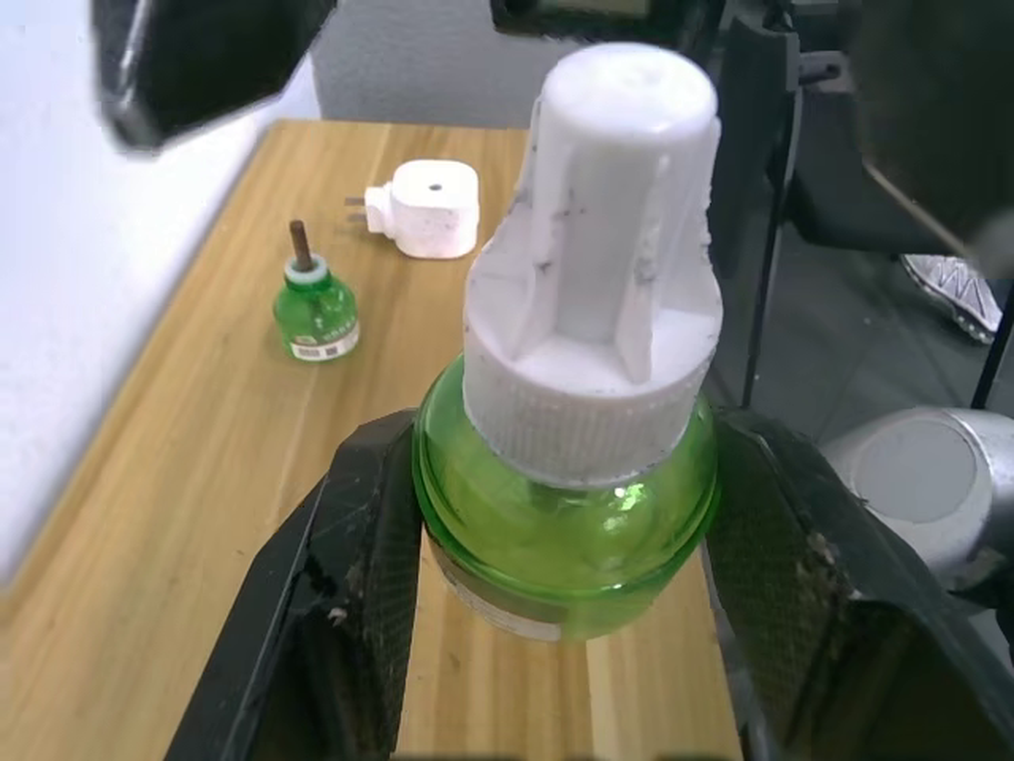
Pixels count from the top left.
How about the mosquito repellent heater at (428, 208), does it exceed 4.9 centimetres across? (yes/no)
yes

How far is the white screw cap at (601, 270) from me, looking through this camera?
approx. 5.6 centimetres

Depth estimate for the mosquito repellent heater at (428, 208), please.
approx. 38.8 centimetres

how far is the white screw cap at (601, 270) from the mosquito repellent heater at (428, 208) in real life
approx. 34.9 centimetres

